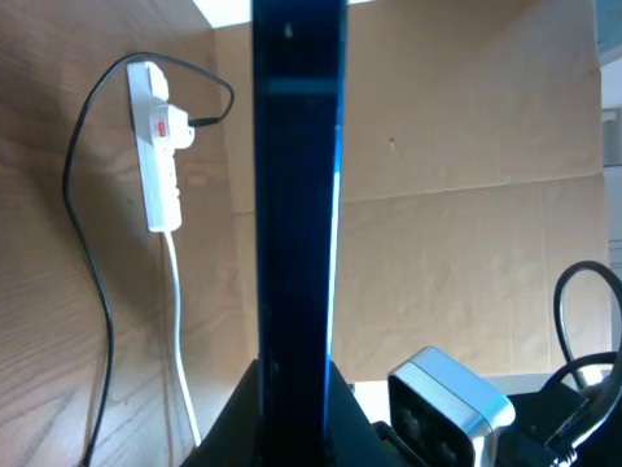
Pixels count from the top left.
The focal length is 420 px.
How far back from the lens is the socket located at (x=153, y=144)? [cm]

49.8

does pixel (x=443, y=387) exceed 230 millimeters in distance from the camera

no

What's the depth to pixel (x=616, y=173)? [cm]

287.6

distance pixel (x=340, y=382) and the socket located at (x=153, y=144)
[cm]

47.9

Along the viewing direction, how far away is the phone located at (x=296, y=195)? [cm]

5.1

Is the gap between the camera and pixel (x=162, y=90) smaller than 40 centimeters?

no

